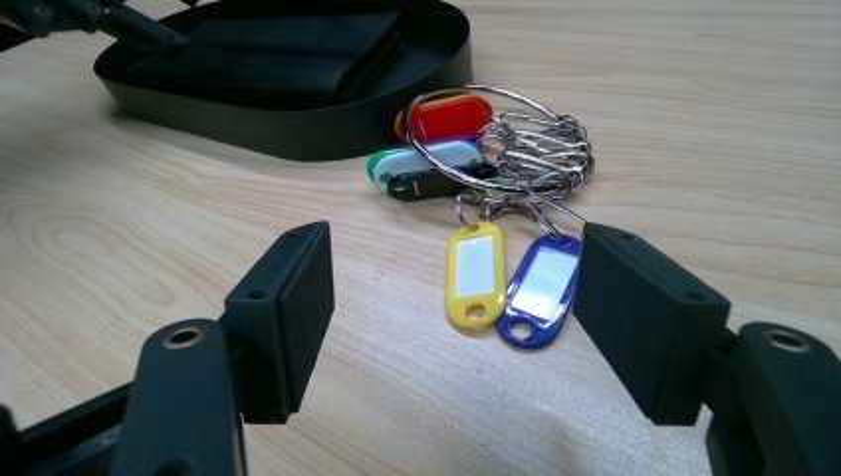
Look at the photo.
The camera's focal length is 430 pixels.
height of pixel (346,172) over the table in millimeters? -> 0 millimetres
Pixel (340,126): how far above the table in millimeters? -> 20 millimetres
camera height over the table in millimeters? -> 127 millimetres
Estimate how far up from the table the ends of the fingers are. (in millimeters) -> 41 millimetres
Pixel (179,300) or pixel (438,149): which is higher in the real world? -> pixel (438,149)
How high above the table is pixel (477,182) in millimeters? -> 17 millimetres
